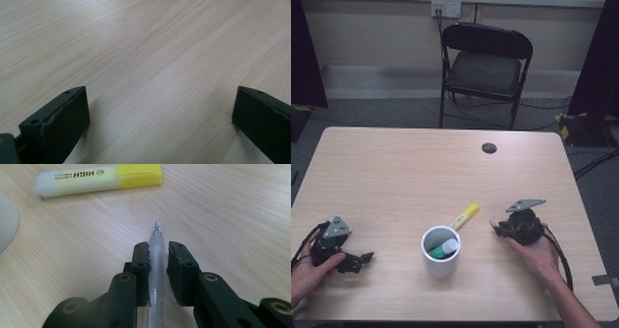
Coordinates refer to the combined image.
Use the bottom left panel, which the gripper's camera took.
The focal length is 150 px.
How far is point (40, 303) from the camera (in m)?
0.11
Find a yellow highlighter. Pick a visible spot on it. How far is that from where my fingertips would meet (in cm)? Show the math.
Where the fingertips would meet: pixel (157, 254), depth: about 11.2 cm
Yellow highlighter: pixel (99, 178), depth: about 13.5 cm
Ahead = object depth - fingertip depth = 13.5 - 11.2 = 2.3 cm
Right of the fingertips: about -5.0 cm
Down from the fingertips: about -6.9 cm
Distance = sqrt(ahead^2 + right^2 + down^2) = sqrt(2.3^2 + (-5.0)^2 + (-6.9)^2) = 8.8 cm
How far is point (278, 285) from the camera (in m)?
0.10
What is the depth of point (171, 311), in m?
0.09
